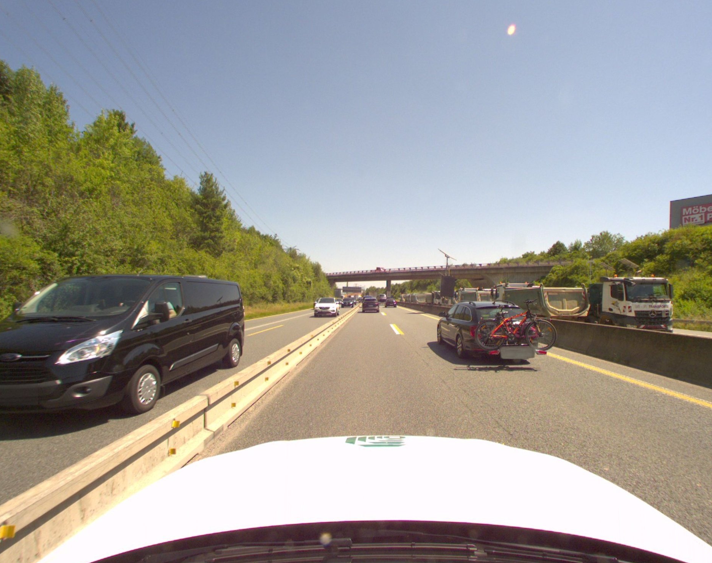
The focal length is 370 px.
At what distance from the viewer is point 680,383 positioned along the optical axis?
6148 mm

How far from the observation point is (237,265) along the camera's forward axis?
126 feet

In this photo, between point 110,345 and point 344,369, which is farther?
point 344,369

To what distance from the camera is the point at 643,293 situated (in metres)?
18.1

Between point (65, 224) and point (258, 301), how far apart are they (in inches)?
1102

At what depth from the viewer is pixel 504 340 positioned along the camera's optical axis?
760cm

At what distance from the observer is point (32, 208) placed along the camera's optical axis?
53.1 feet

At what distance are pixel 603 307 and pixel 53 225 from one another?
87.9 ft

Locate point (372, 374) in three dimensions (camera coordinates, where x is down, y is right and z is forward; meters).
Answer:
(1.84, 0.32, 7.30)

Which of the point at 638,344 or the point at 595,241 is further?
the point at 595,241

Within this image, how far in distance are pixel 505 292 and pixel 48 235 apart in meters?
25.1

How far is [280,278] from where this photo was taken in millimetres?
57312

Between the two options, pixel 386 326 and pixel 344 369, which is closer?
pixel 344 369

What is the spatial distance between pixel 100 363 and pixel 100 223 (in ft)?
54.1

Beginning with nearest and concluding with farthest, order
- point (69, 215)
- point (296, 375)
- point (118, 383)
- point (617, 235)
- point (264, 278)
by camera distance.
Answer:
point (118, 383) < point (296, 375) < point (69, 215) < point (264, 278) < point (617, 235)

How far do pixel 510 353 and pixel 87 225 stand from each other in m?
20.9

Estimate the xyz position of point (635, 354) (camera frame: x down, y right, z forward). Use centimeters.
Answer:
(163, 629, 801)

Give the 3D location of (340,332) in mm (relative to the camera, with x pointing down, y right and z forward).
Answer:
(2276, -696, 16478)

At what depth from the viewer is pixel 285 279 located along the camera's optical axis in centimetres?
5726

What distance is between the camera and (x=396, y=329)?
1759 centimetres

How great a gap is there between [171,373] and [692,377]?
8958mm

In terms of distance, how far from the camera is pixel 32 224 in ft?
53.5

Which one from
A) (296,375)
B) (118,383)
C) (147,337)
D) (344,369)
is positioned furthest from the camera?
(344,369)
